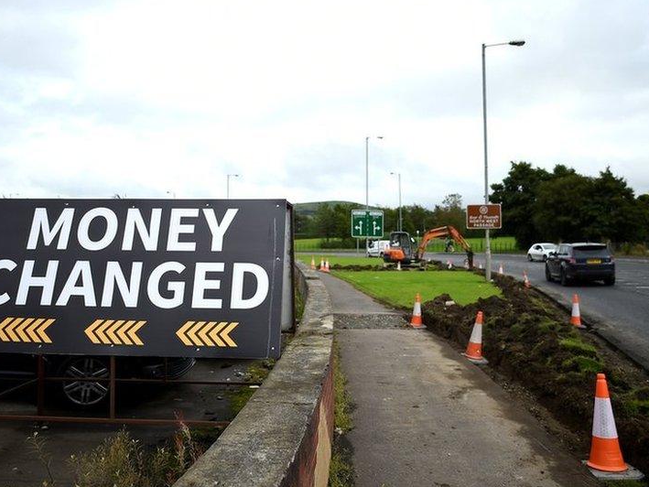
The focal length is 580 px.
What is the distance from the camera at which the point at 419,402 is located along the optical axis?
6165 millimetres

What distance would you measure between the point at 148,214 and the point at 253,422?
2.23m

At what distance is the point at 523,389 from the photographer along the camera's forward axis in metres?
6.92

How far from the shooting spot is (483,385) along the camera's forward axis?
694 centimetres

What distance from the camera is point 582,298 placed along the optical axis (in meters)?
15.9

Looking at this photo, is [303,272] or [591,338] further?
[303,272]

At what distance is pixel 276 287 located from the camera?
4468 mm

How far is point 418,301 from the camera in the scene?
458 inches

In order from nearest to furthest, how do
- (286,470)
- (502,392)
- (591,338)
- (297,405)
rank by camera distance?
(286,470) < (297,405) < (502,392) < (591,338)

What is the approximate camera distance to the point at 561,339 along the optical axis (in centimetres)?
812

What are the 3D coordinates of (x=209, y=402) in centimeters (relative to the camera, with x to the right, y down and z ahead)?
(-124, 172, 637)

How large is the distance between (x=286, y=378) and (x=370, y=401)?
2.27 metres

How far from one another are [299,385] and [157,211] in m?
1.89

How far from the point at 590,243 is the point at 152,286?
19.1 metres

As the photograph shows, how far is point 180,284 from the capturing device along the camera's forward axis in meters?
4.51

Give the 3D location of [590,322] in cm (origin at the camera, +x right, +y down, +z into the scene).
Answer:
(552, 164, 1170)

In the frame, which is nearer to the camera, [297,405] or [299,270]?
[297,405]

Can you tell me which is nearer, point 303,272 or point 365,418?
point 365,418

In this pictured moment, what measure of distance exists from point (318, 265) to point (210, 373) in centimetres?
2621

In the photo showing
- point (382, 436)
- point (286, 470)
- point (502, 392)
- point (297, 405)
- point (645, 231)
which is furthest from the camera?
point (645, 231)

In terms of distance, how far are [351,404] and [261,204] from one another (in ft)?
8.27

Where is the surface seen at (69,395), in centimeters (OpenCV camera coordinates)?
(-253, 151, 595)

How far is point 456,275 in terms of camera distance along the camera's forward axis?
2445cm
